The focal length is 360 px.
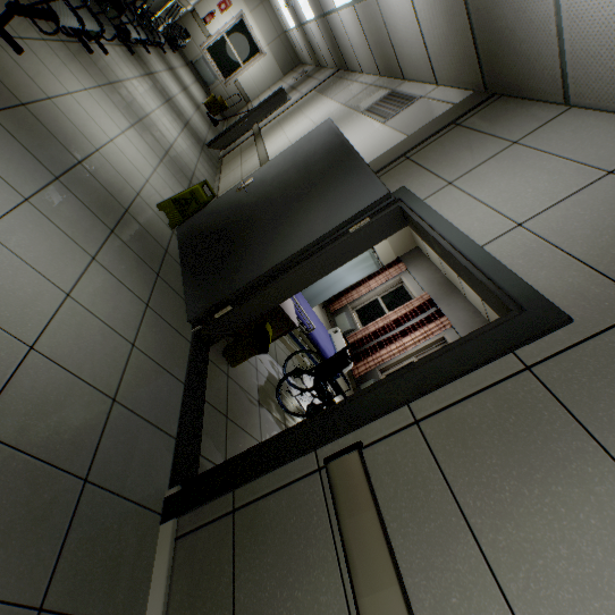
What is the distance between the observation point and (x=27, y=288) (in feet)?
6.43

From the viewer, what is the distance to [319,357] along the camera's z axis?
4631mm

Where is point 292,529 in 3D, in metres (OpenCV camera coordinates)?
(-0.07, 0.94, 1.49)

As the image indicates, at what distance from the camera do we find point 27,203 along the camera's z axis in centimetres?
232

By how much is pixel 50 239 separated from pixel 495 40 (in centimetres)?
350

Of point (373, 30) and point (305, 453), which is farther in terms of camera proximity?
point (373, 30)

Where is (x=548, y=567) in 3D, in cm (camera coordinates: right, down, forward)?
(69, 75, 101)

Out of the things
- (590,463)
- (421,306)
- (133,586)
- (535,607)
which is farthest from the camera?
(421,306)

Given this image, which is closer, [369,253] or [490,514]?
[490,514]

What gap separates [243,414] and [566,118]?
329 centimetres

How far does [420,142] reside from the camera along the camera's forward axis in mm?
3399

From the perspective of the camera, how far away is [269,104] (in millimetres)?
8269

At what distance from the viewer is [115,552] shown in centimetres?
158

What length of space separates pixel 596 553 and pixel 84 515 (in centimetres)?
190

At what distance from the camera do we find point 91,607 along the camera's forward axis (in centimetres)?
137

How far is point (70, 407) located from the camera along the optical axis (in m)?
1.79

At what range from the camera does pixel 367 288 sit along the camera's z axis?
34.4 ft

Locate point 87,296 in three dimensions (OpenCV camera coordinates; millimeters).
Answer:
(-1417, -63, 2336)

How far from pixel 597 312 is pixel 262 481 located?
1634 millimetres

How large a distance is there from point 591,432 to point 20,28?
17.3 feet

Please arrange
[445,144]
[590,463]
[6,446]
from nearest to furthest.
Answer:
1. [590,463]
2. [6,446]
3. [445,144]

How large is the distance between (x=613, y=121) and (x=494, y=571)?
252 centimetres

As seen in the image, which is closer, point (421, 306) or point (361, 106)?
point (361, 106)
